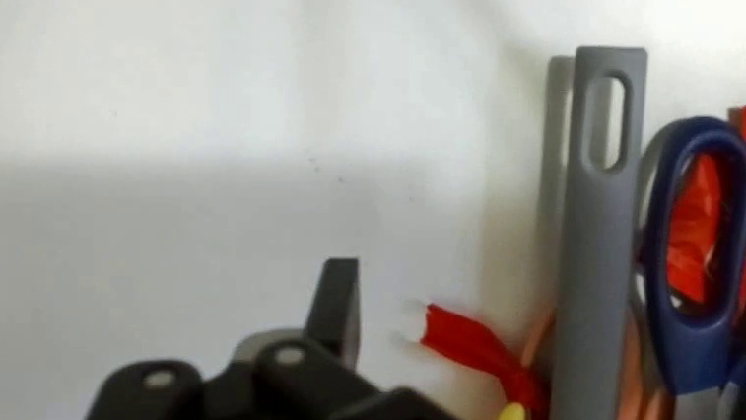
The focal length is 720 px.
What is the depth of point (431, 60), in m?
0.213
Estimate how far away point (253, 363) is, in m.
0.114
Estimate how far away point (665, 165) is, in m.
0.206
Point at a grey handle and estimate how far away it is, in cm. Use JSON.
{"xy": [603, 198], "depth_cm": 20.3}
